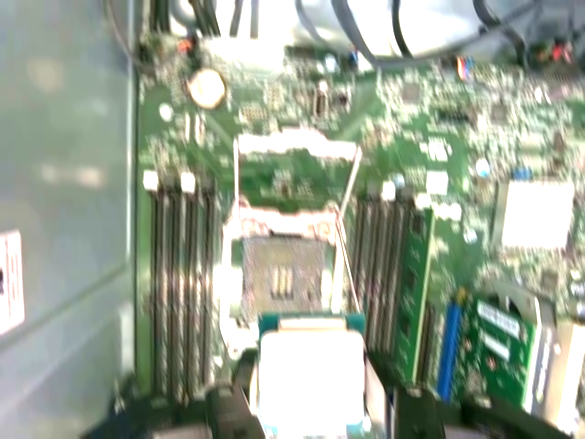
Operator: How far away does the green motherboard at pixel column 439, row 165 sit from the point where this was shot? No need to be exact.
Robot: 229 millimetres
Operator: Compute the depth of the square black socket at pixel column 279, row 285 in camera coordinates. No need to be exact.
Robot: 229 millimetres
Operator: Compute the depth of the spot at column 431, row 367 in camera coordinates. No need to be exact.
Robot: 247 millimetres
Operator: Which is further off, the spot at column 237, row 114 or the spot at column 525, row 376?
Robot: the spot at column 237, row 114
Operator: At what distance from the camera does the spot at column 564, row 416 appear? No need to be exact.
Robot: 246 millimetres
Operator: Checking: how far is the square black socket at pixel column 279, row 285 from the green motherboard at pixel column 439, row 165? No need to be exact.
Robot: 127 millimetres
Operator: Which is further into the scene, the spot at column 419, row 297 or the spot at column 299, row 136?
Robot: the spot at column 419, row 297
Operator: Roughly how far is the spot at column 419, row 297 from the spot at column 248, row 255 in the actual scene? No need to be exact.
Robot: 104 millimetres
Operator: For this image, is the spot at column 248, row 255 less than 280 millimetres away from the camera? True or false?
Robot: true
